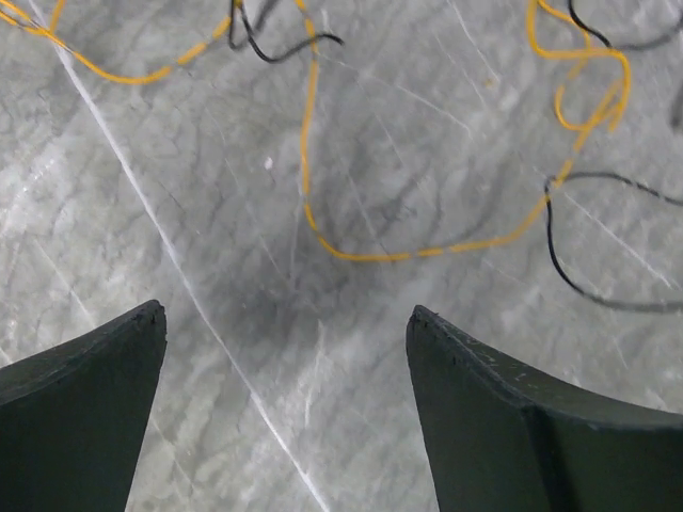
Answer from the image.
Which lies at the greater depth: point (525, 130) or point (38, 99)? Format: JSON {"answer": "point (525, 130)"}
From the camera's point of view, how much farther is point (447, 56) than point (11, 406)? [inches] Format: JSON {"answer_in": 5}
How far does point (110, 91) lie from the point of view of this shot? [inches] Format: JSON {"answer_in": 6}
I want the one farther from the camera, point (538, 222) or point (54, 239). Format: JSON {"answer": "point (538, 222)"}
